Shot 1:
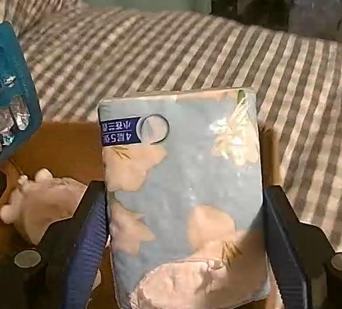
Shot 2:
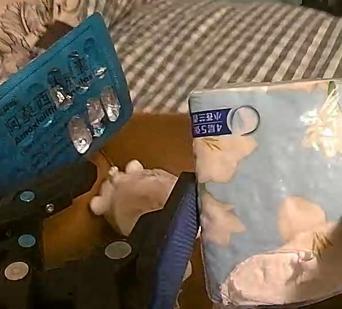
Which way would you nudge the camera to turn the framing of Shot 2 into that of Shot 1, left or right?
right
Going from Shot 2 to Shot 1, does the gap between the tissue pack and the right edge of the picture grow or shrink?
grow
